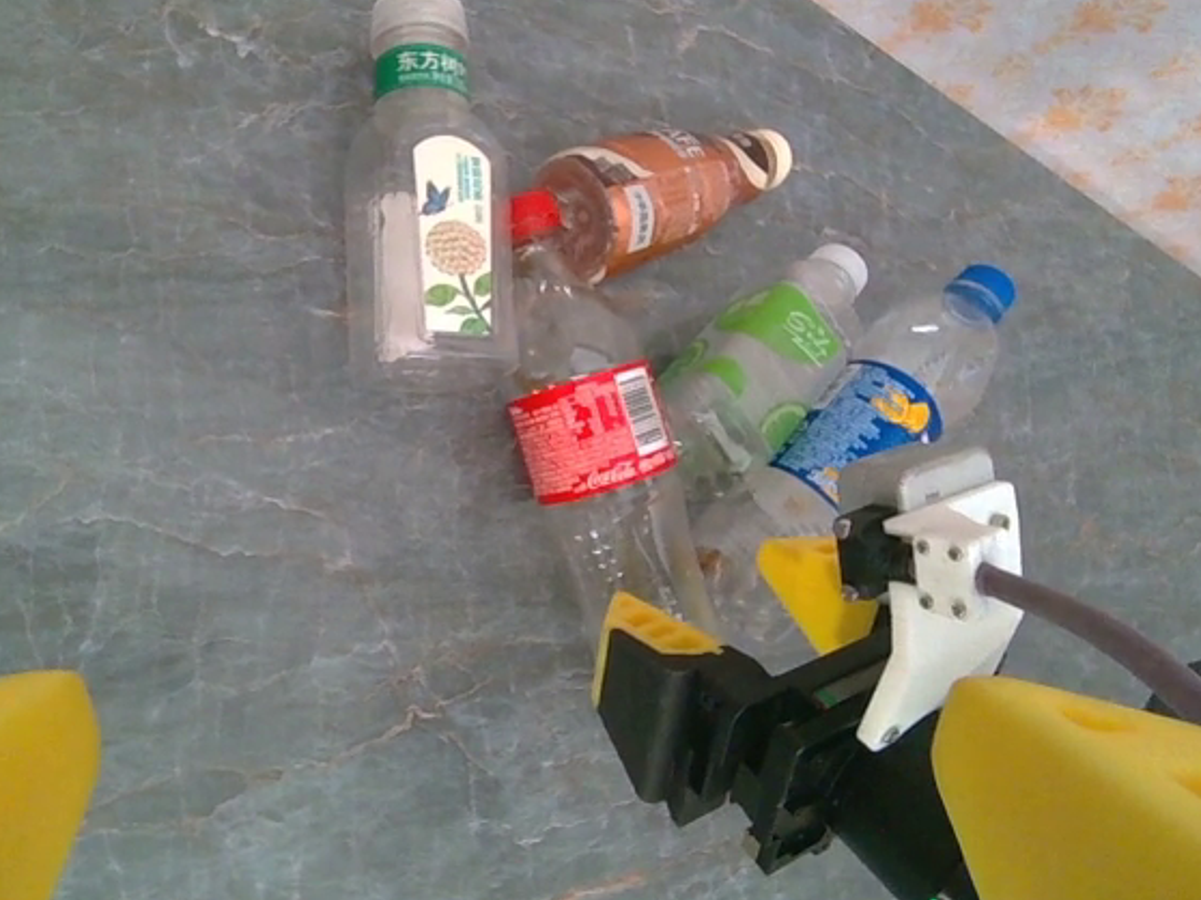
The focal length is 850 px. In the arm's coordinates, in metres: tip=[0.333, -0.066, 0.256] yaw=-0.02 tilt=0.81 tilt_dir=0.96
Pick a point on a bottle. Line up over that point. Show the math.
Bottle: at (431, 311)
Going straight down, the gripper lands at: (178, 617)
Error right in the image ~ 0.072 m
Error up in the image ~ 0.107 m
Image right, in the arm's axes = (cos(yaw), sin(yaw)) = (cos(-0.02), sin(-0.02)) = (1.000, -0.020)
Image up, in the arm's axes = (-sin(yaw), cos(yaw)) = (0.020, 1.000)
Move = error right * image right + error up * image up = 0.072 * (1.000, -0.020) + 0.107 * (0.020, 1.000) = (0.074, 0.106) m
New position = tip + move = (0.333, -0.066) + (0.074, 0.106) = (0.407, 0.040) m
Length of the move = sqrt(0.074**2 + 0.106**2) = 0.129 m
Lined up already (within 0.02 m)? 0.129 >= 0.02, so no
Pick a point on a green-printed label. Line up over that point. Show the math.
Green-printed label: at (416, 63)
Going straight down, the gripper lands at: (178, 617)
Error right in the image ~ 0.070 m
Error up in the image ~ 0.213 m
Image right, in the arm's axes = (cos(yaw), sin(yaw)) = (cos(-0.02), sin(-0.02)) = (1.000, -0.020)
Image up, in the arm's axes = (-sin(yaw), cos(yaw)) = (0.020, 1.000)
Move = error right * image right + error up * image up = 0.070 * (1.000, -0.020) + 0.213 * (0.020, 1.000) = (0.074, 0.212) m
New position = tip + move = (0.333, -0.066) + (0.074, 0.212) = (0.407, 0.146) m
Length of the move = sqrt(0.074**2 + 0.212**2) = 0.225 m
Lined up already (within 0.02 m)? 0.225 >= 0.02, so no
